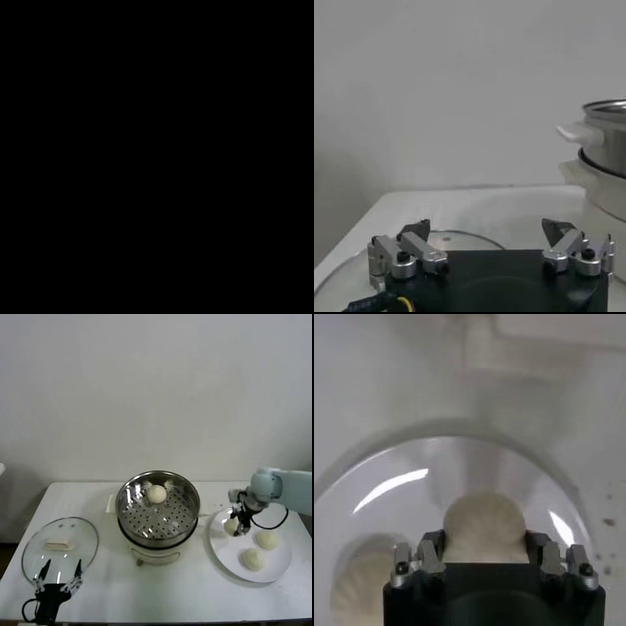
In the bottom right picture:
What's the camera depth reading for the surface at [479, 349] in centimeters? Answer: Depth: 32.5 cm.
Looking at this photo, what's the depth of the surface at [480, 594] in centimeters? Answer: Depth: 13.4 cm.
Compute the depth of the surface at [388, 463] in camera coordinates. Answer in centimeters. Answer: 29.4 cm or so.
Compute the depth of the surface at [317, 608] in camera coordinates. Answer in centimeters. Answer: It's roughly 29.0 cm from the lens.
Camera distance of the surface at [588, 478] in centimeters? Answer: Looks like 34.3 cm.
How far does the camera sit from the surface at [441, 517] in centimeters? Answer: 31.1 cm, roughly.
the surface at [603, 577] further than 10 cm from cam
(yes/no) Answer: Yes.
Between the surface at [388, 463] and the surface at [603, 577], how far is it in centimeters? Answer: My estimate is 29.5 cm.
